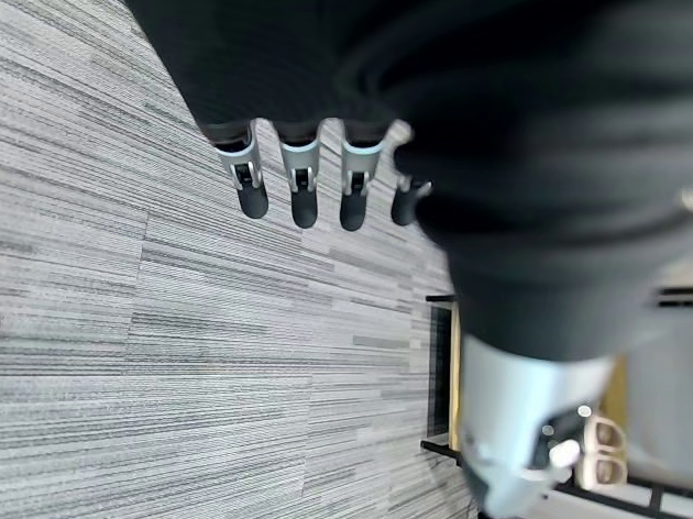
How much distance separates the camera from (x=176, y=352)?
2.153 feet

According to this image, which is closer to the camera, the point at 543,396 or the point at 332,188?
the point at 543,396

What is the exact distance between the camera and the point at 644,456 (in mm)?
977

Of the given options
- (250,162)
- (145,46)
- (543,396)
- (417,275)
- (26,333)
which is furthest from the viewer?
(417,275)

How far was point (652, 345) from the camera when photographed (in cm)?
102.8

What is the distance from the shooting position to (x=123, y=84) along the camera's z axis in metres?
0.636

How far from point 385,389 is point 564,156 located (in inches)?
44.15

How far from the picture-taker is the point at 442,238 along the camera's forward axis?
0.071 m

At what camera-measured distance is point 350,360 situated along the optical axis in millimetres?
981

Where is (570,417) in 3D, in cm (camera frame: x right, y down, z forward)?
(6.0, 4.2, 8.9)

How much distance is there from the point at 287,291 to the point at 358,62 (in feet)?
2.644

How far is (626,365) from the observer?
105.8 cm

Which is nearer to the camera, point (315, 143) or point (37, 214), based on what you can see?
point (315, 143)

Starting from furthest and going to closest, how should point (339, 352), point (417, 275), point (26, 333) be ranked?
point (417, 275)
point (339, 352)
point (26, 333)

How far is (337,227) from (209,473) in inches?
25.91

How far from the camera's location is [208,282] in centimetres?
71.1

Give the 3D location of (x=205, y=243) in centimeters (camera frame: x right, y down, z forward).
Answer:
(-28.8, -3.1, 71.5)

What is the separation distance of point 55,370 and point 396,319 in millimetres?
880

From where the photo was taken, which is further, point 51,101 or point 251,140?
point 51,101

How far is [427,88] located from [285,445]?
2.943 ft

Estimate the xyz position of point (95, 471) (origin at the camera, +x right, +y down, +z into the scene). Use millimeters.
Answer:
(-407, 344, 548)

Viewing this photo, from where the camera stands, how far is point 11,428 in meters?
0.486

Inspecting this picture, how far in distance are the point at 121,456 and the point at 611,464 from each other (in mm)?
1288
